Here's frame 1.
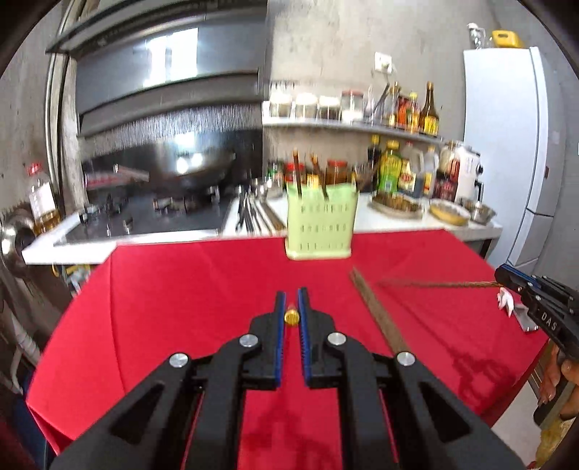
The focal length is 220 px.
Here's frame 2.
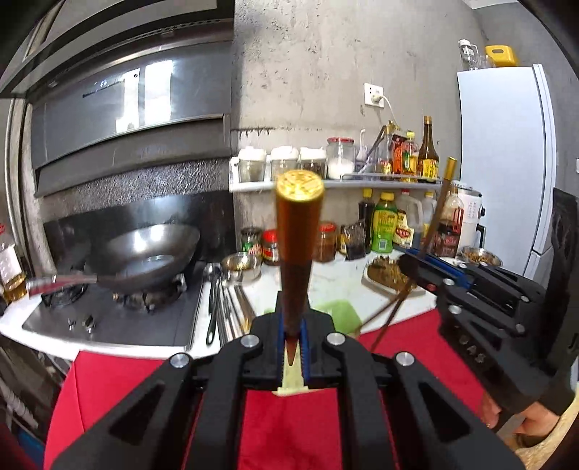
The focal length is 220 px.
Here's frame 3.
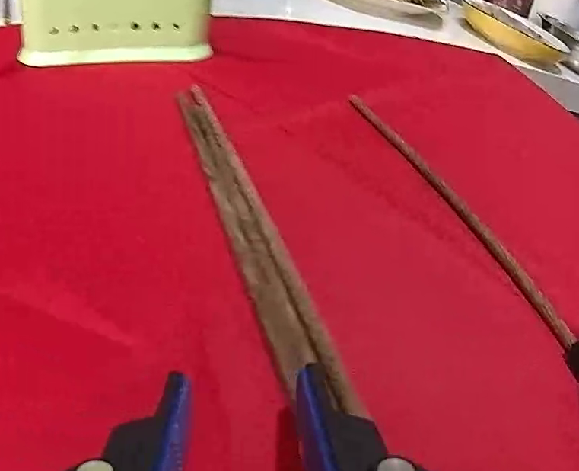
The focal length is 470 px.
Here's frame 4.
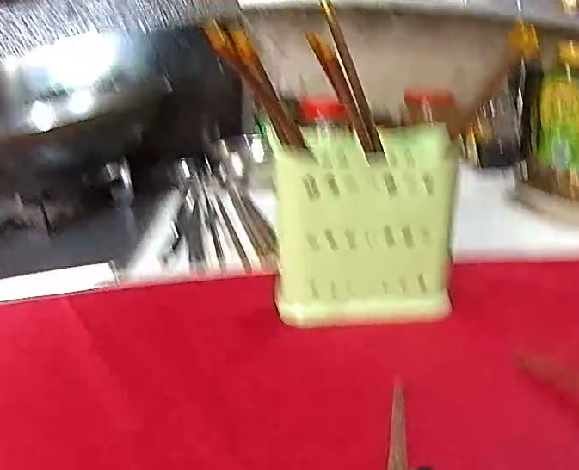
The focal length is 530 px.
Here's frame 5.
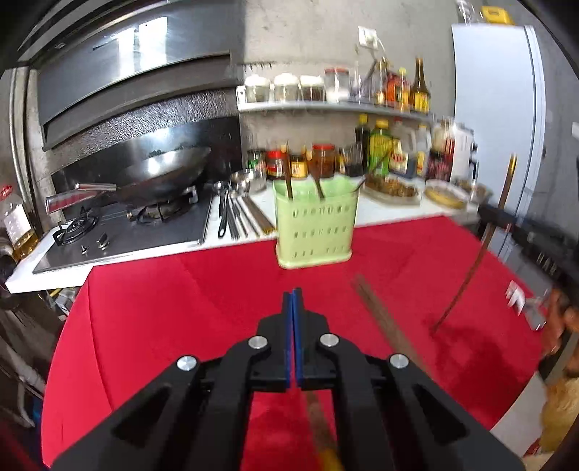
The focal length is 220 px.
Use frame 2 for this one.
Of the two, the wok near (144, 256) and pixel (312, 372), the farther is the wok near (144, 256).
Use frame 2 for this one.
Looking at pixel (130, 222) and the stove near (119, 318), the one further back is pixel (130, 222).
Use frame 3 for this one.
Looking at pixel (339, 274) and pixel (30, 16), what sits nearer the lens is pixel (339, 274).
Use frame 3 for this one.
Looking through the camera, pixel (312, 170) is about twenty-four centimetres away.
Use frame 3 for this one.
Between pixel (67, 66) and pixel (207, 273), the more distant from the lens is pixel (67, 66).
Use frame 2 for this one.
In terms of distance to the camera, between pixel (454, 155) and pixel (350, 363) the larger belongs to pixel (454, 155).
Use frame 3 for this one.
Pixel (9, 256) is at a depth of sixteen centimetres.
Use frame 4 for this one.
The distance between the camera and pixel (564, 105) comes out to eighty-three centimetres.
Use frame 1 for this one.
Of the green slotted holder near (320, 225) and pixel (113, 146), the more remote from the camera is pixel (113, 146).
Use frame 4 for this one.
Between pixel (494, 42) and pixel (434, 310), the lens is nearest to pixel (434, 310).
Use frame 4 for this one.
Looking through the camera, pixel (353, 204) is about thirty-eight centimetres away.
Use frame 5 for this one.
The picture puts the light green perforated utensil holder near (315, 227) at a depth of thirty-seven centimetres.
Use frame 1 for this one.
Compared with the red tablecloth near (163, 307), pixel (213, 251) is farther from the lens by fifteen centimetres.
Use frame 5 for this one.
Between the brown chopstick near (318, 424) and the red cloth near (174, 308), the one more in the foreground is the brown chopstick.
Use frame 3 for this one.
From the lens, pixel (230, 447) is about thirteen centimetres away.
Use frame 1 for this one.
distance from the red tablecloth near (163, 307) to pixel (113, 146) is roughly eighty-nine centimetres
